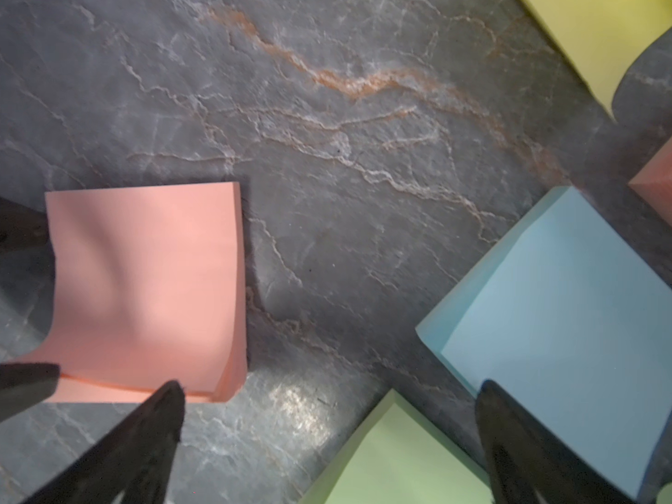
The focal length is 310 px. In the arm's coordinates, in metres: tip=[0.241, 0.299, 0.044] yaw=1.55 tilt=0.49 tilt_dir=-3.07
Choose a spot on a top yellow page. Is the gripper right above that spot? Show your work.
Top yellow page: at (604, 4)
Going straight down, the gripper lands at: (332, 359)
Error right in the picture ≈ 0.102 m
Error up in the picture ≈ 0.130 m
Picture right, in the arm's axes = (cos(yaw), sin(yaw)) = (cos(1.55), sin(1.55)) = (0.021, 1.000)
Picture up, in the arm's axes = (-sin(yaw), cos(yaw)) = (-1.000, 0.021)
Move = error right × picture right + error up × picture up = 0.102 × (0.021, 1.000) + 0.130 × (-1.000, 0.021) = (-0.128, 0.105) m
Target = tip + move = (0.241, 0.299) + (-0.128, 0.105) = (0.113, 0.404) m
Distance to move = √((-0.128)² + 0.105²) = 0.166 m
Lined up (within 0.02 m)? 0.166 ≥ 0.02, so no
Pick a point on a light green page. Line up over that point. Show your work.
Light green page: at (408, 469)
Going straight down, the gripper lands at: (332, 359)
Error right in the picture ≈ 0.030 m
Error up in the picture ≈ -0.033 m
Picture right, in the arm's axes = (cos(yaw), sin(yaw)) = (cos(1.55), sin(1.55)) = (0.021, 1.000)
Picture up, in the arm's axes = (-sin(yaw), cos(yaw)) = (-1.000, 0.021)
Move = error right × picture right + error up × picture up = 0.030 × (0.021, 1.000) + (-0.033) × (-1.000, 0.021) = (0.034, 0.029) m
Target = tip + move = (0.241, 0.299) + (0.034, 0.029) = (0.275, 0.328) m
Distance to move = √(0.034² + 0.029²) = 0.045 m
Lined up to begin with (within 0.02 m)? 0.045 ≥ 0.02, so no
